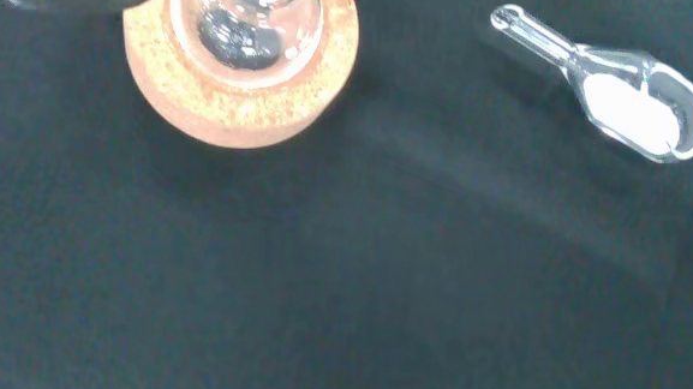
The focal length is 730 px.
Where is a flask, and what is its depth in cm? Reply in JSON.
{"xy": [244, 36], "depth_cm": 24.0}
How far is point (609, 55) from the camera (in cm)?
30.5
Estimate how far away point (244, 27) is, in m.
0.24
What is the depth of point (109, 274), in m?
0.25
